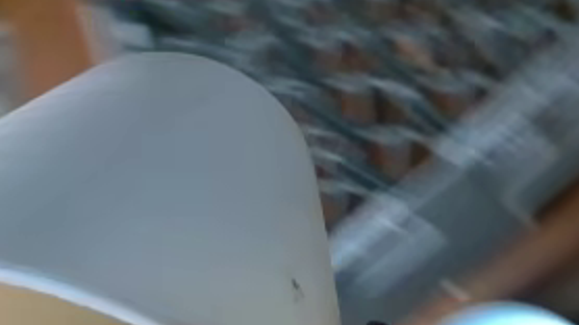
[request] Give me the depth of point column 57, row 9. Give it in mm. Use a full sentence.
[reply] Point column 57, row 9 has a depth from the camera of 789mm.
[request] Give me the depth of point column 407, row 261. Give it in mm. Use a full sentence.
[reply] Point column 407, row 261 has a depth from the camera of 354mm.
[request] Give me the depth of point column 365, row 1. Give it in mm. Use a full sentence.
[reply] Point column 365, row 1 has a depth from the camera of 485mm.
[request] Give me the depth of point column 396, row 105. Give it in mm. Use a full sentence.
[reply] Point column 396, row 105 has a depth from the camera of 441mm.
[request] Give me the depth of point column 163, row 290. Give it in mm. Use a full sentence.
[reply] Point column 163, row 290 has a depth from the camera of 60mm.
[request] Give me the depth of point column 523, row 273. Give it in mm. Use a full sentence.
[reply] Point column 523, row 273 has a depth from the camera of 367mm.
